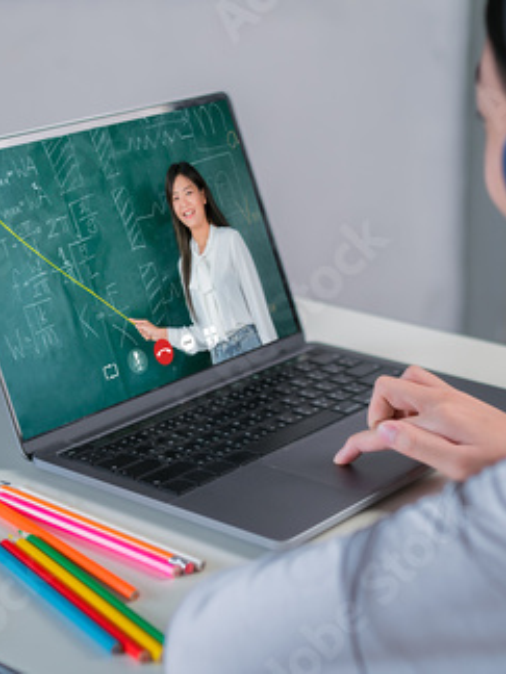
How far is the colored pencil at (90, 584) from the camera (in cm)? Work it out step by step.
Opposite edges: (30, 534), (164, 639)
Real size across the view ≈ 11.6 cm
Size in pixels = √((164 − 30)² + (639 − 534)²) = 170 px
Focal length ≈ 1100 px
Distance = focal length × real size ÷ size in pixels = 1100 × 11.6 ÷ 170 = 75.1 cm
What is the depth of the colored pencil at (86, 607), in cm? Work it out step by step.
Opposite edges: (13, 540), (151, 660)
Real size across the view ≈ 12.2 cm
Size in pixels = √((151 − 13)² + (660 − 540)²) = 183 px
Distance = focal length × real size ÷ size in pixels = 1100 × 12.2 ÷ 183 = 73.3 cm
